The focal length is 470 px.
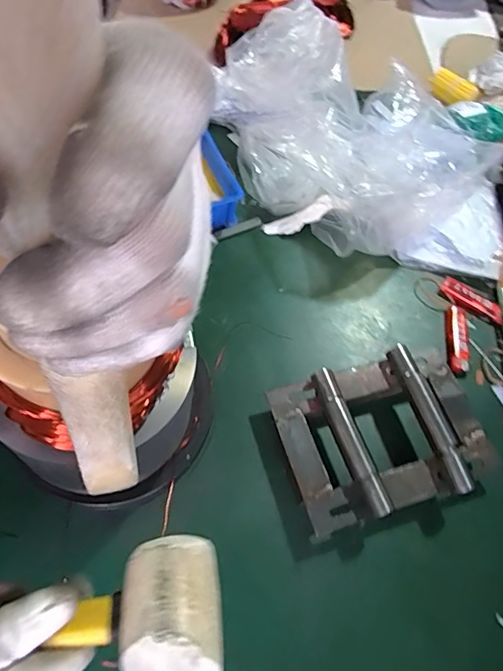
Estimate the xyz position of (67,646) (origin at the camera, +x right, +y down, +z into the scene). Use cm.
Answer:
(-9.6, 16.1, 24.9)

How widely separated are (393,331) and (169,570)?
38.8 cm

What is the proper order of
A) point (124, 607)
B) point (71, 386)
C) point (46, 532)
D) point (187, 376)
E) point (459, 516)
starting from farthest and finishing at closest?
point (459, 516) > point (46, 532) > point (187, 376) > point (124, 607) > point (71, 386)

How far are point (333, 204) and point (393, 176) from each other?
80mm

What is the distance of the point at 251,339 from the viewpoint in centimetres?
52.9

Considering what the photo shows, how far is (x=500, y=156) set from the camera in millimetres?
639

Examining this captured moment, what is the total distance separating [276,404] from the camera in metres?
0.462

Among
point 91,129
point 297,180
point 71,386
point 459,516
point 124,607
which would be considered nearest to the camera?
point 91,129

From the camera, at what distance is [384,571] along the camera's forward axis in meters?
0.439

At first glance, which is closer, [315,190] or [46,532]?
[46,532]

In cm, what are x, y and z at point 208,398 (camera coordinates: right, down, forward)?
(-4.4, 6.3, 47.7)

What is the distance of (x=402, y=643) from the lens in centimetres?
42.1

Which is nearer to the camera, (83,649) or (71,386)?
(71,386)

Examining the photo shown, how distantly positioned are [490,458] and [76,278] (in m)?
0.482

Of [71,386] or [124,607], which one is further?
[124,607]

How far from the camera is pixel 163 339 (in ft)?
0.427

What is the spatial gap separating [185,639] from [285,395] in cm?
26.1

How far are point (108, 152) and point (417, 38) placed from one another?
106.6 centimetres

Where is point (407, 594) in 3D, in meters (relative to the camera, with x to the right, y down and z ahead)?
(0.136, 0.227, 0.435)

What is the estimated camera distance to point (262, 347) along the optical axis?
1.730 ft

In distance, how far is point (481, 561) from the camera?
452mm

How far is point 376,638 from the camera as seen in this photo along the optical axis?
0.421 meters
